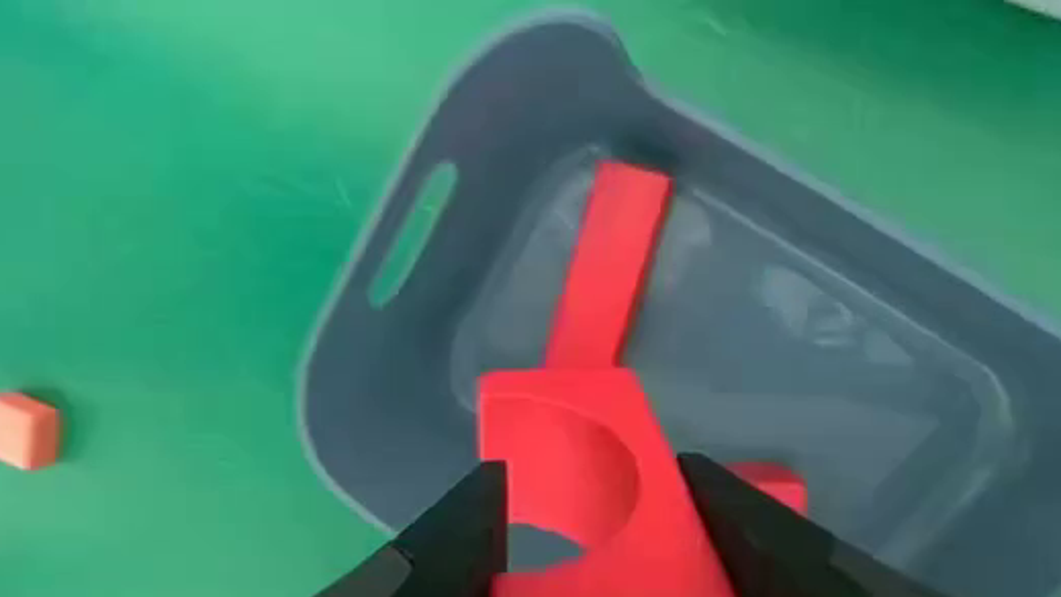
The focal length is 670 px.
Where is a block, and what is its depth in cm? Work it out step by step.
Position in the image: (19, 420)
Edge pixels: (16, 464), (22, 395)
Apparent size = sqrt((22 - 16)**2 + (464 - 395)**2) = 69 px
Real size ~ 3.3 cm
Depth = focal length * real size / apparent size = 670 * 3.3 / 69 = 32.0 cm
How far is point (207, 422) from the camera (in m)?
0.30
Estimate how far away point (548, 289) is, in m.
0.24
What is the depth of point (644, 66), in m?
0.22
